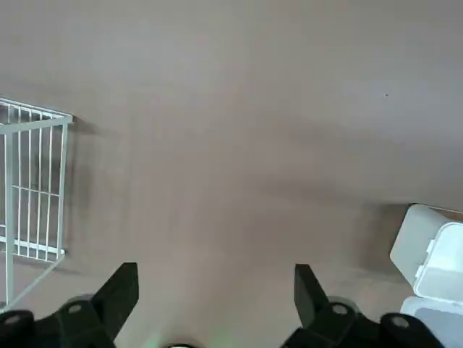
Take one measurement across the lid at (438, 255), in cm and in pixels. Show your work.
True size ~ 11.8 cm
Edge pixels: (438, 231), (438, 300)
Apparent size = 300 - 231 = 69 px
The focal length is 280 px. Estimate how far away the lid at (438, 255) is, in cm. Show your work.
Depth = focal length * true size / apparent size = 280 * 11.8 / 69 = 47.9 cm
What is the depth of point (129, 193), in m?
0.569
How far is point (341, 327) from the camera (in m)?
0.087
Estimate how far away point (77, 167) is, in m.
0.556
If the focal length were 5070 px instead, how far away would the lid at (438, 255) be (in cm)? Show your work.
Depth = focal length * true size / apparent size = 5070 * 11.8 / 69 = 867.0 cm
